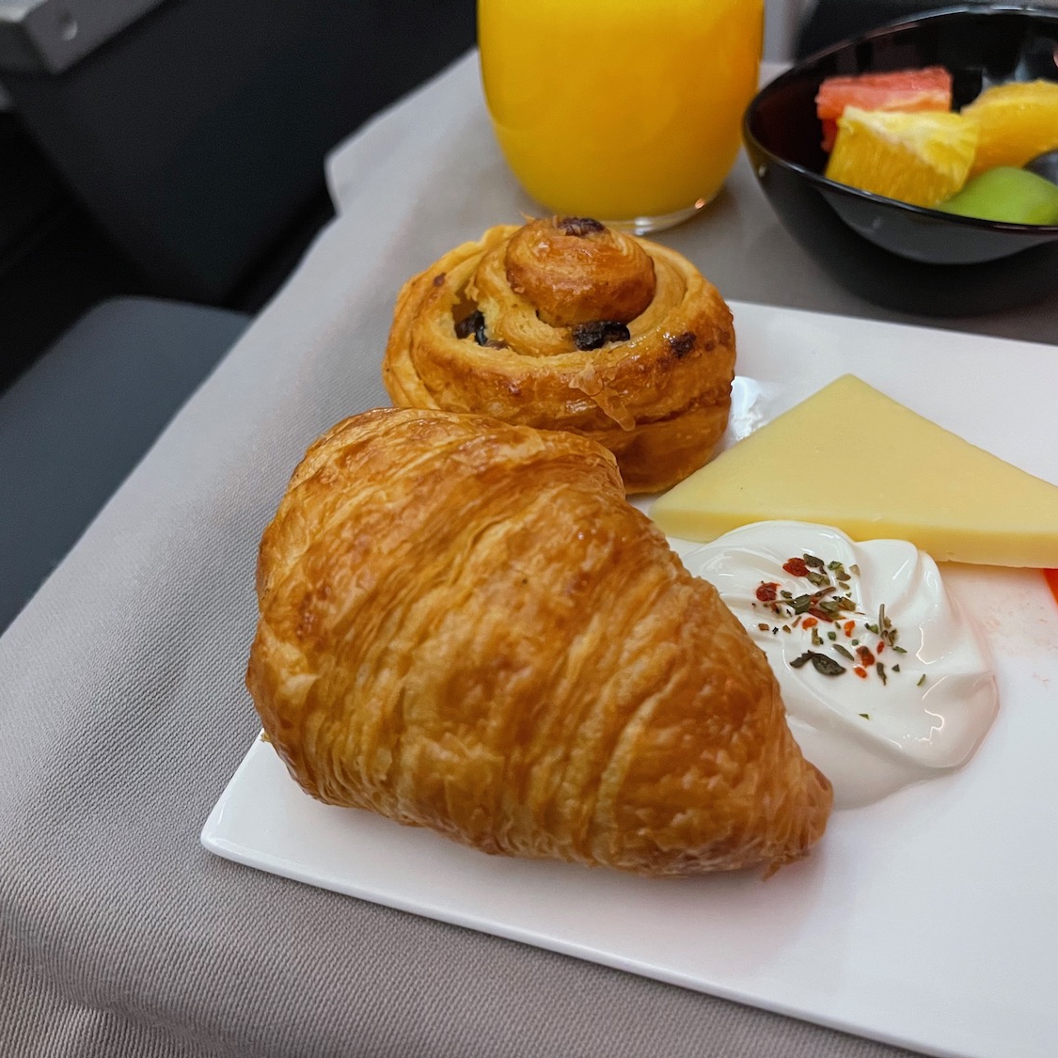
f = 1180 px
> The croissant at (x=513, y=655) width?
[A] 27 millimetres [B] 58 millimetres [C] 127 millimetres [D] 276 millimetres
B
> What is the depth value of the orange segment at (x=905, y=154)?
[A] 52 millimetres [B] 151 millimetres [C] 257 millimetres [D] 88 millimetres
C
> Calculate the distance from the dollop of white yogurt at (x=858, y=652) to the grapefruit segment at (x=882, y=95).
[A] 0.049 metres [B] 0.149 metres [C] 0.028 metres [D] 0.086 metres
B
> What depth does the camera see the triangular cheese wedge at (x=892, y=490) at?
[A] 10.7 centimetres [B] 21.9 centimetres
B
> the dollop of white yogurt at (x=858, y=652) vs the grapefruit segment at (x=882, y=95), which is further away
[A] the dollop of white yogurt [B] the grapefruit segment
B
